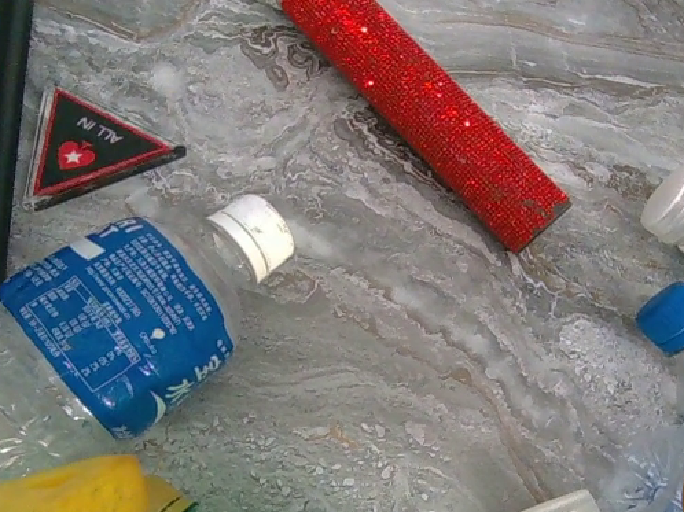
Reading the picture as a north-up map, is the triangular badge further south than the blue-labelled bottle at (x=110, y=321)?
no
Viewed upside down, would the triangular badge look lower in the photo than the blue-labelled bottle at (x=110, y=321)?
yes
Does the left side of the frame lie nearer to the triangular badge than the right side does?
yes
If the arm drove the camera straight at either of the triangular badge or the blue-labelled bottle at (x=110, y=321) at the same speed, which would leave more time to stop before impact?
the triangular badge
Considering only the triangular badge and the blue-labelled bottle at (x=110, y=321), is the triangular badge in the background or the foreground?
the background
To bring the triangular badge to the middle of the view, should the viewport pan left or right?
left
